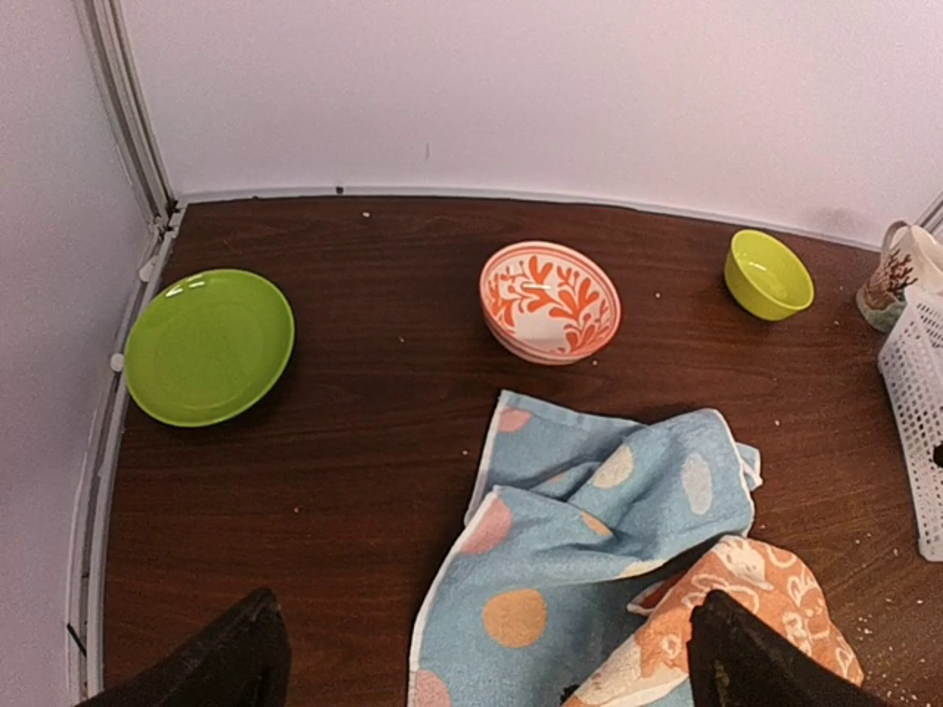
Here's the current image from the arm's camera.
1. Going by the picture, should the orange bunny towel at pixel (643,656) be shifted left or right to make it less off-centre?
left
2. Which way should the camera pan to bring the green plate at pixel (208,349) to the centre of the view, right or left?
left
